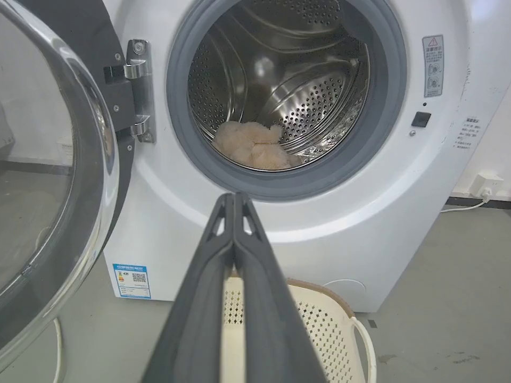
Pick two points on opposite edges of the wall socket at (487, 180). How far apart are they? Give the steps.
True span ~ 11.7 cm
Endpoints: (479, 197), (493, 171)
Span in pixels = sqrt((493 - 479)**2 + (197 - 171)**2) = 30 px
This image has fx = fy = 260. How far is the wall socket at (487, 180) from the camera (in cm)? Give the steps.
Distance from the camera = focal length * true span / span in pixels = 260 * 11.7 / 30 = 101.4 cm
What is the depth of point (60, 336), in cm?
51.9
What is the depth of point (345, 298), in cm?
57.1
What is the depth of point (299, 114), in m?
0.751
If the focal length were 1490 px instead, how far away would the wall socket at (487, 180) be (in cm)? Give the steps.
Distance from the camera = focal length * true span / span in pixels = 1490 * 11.7 / 30 = 581.1 cm
